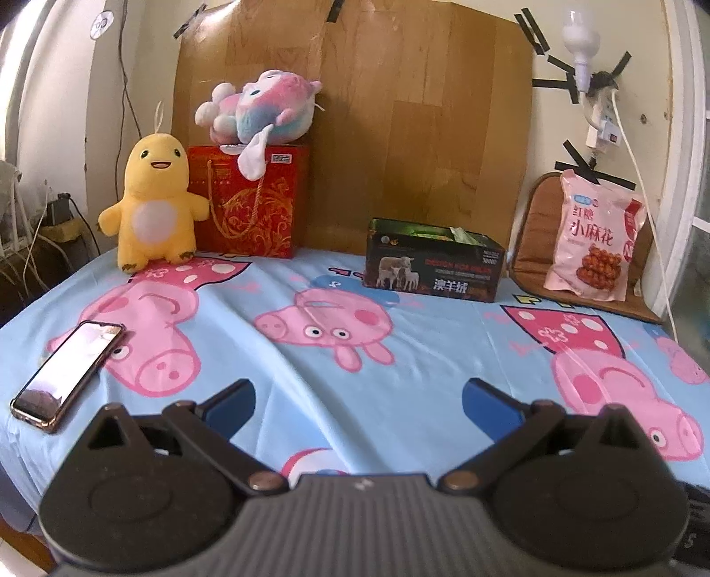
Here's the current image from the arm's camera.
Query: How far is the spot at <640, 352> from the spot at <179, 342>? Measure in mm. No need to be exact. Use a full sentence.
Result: Measured in 3D, the distance from the spot at <640, 352> to the spot at <179, 342> is 624 millimeters.
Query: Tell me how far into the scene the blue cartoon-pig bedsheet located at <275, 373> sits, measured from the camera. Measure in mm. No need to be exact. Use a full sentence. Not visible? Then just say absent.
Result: From where the picture was taken, the blue cartoon-pig bedsheet located at <275, 373> is about 283 millimeters away.
